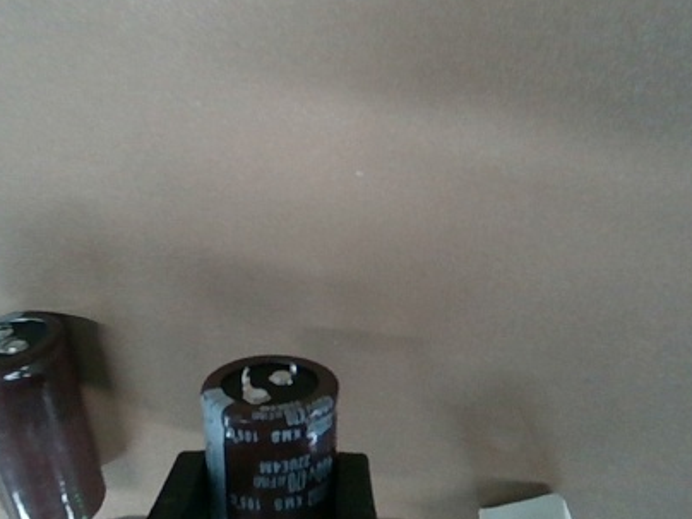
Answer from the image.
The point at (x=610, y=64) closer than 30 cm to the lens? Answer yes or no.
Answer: Yes
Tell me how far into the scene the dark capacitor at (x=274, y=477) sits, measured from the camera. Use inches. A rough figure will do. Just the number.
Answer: 6
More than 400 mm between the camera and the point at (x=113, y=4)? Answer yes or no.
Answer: No
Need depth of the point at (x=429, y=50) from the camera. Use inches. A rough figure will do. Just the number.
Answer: 6
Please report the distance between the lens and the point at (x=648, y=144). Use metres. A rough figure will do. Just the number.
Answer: 0.15
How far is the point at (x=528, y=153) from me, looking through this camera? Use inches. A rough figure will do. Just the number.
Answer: 6
